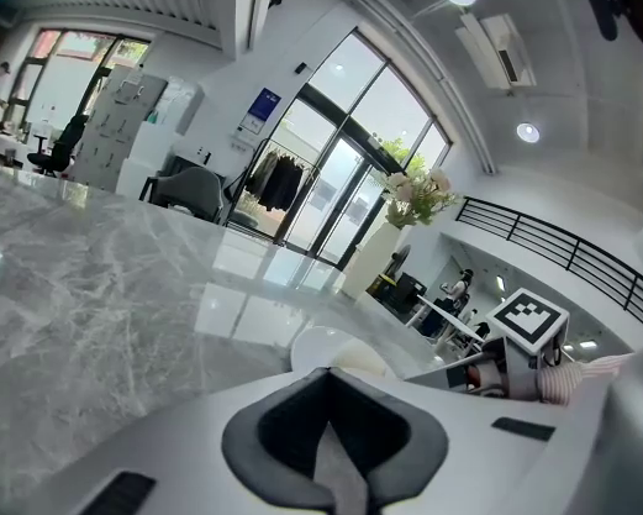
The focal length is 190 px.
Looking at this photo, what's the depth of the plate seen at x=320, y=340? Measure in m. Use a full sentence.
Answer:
The image puts the plate seen at x=320, y=340 at a depth of 0.23 meters.
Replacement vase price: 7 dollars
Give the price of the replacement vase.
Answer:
7 dollars
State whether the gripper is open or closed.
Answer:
The gripper's jaws look closed or nearly closed, with their tips close together.
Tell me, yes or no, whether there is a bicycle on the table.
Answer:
No, there isn't.
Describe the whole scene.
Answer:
A gripper is held over a shiny grey marbled table in a bright room with white walls and tall windows. A white vase of pale flowers and a round white dish sit on the table, and a device bearing a black-and-white square marker is at the right. Dark clothes hang on a rack near the glass doors, and a person is in the background beneath a railed balcony.
